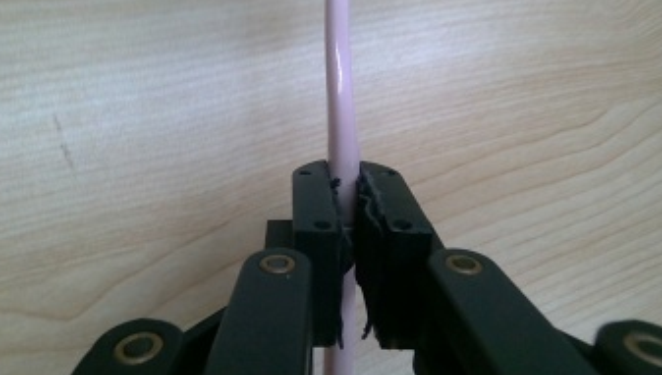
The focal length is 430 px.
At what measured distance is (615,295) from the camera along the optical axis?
0.19 meters

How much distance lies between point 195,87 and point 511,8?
12.6 centimetres

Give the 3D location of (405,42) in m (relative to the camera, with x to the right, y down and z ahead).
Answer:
(0.027, -0.054, 0.160)

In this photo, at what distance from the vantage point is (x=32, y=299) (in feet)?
0.41

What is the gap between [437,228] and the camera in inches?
6.43

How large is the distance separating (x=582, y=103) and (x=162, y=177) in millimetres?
167

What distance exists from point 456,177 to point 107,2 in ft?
0.45

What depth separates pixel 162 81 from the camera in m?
0.14

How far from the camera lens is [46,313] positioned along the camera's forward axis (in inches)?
4.95

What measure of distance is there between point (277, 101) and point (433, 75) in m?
0.06

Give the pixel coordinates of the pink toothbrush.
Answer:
(338,105)

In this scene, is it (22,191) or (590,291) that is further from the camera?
(590,291)

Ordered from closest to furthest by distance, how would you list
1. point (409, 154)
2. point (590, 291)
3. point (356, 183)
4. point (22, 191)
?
point (356, 183) < point (22, 191) < point (409, 154) < point (590, 291)

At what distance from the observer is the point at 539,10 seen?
0.18m

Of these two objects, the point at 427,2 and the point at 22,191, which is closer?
the point at 22,191

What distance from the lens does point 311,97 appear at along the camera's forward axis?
0.15 meters

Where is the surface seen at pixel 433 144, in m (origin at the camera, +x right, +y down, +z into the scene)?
(0.038, -0.016, 0.163)

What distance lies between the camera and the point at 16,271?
0.12 metres
